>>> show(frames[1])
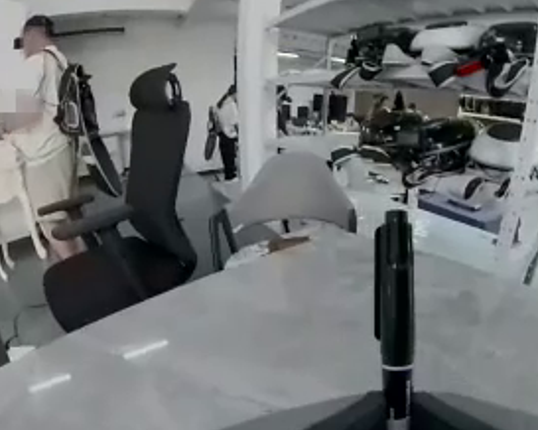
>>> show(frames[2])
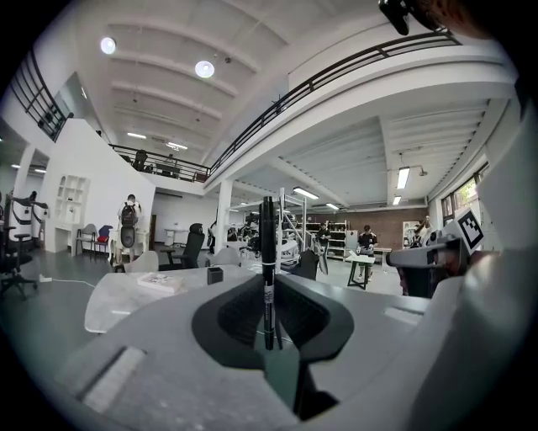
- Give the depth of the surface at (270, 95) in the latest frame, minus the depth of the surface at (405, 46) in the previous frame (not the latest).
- 180.8 centimetres
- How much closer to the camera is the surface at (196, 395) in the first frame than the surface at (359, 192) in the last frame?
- 382.6 centimetres
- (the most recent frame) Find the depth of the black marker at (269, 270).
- 10.2 centimetres
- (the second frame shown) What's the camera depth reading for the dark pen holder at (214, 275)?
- 74.7 centimetres
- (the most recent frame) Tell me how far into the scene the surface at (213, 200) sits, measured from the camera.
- 639.3 centimetres
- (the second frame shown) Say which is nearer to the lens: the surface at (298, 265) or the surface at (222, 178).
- the surface at (298, 265)
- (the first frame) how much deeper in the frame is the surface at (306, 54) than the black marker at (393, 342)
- 615.2 centimetres
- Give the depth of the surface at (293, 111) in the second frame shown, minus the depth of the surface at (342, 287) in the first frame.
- 103.5 centimetres
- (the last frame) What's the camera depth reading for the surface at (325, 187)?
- 403.1 centimetres
